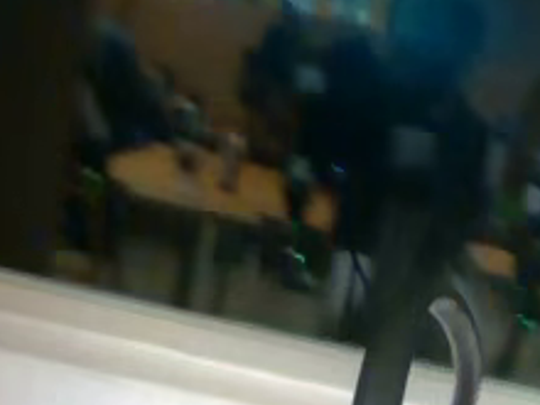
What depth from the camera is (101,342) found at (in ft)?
1.541

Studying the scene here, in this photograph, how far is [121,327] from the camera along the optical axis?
0.475 m

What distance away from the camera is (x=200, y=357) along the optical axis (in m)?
0.468

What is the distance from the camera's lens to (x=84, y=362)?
1.541 feet

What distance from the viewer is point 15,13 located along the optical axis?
0.698 metres

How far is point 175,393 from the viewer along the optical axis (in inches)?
18.46
